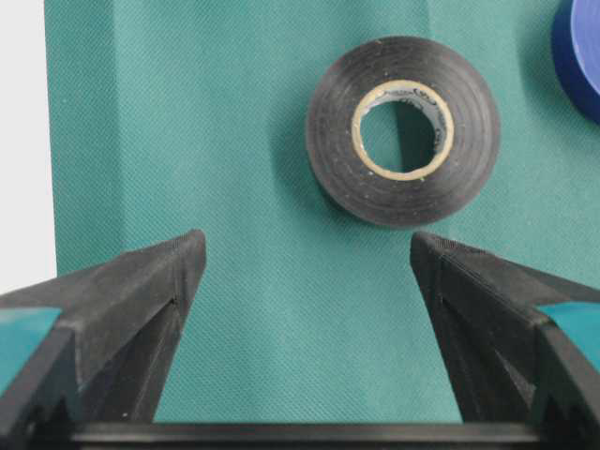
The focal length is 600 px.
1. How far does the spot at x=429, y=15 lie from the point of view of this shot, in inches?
9.2
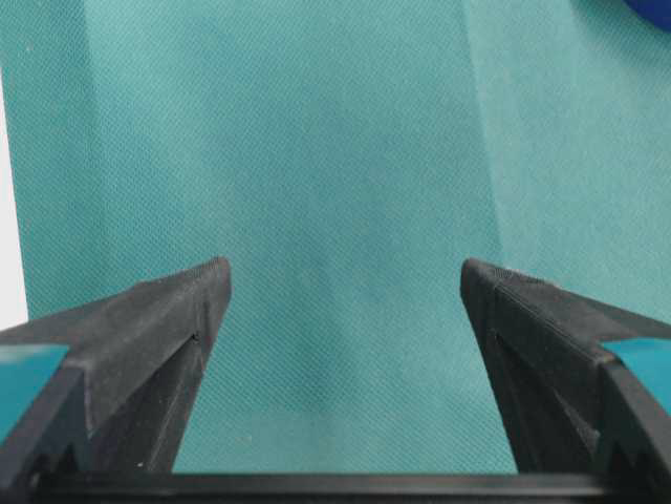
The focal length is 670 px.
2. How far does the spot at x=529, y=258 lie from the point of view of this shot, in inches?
8.3
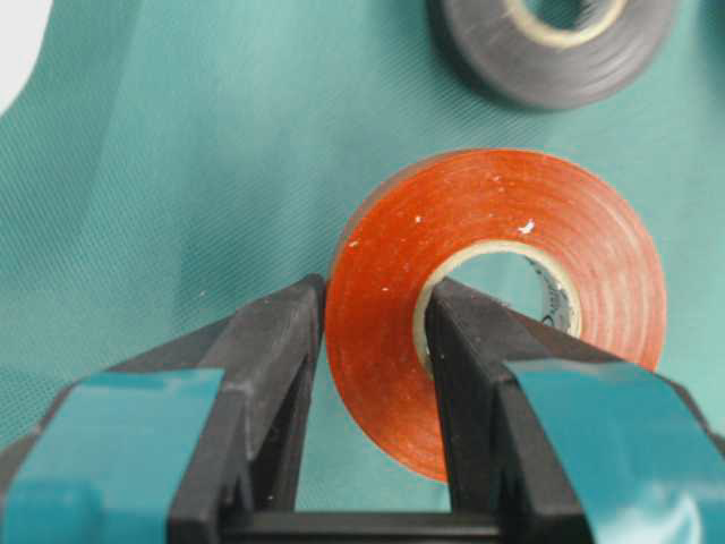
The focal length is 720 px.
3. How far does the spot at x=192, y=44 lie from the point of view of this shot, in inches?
7.6
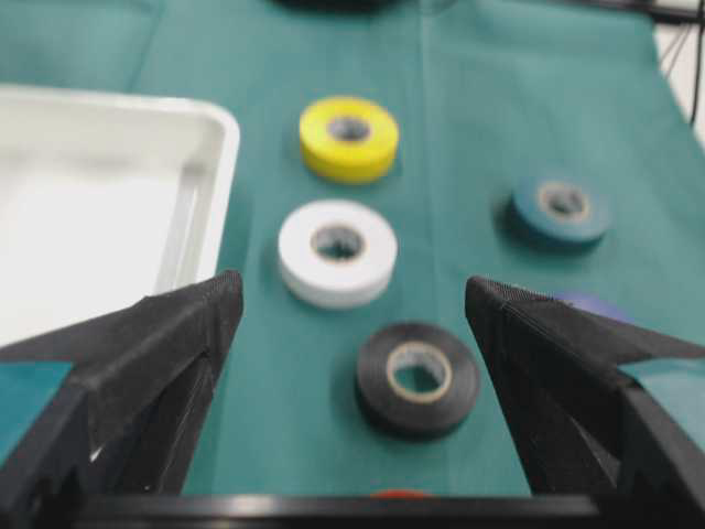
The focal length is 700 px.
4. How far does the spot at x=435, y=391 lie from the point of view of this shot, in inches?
15.8
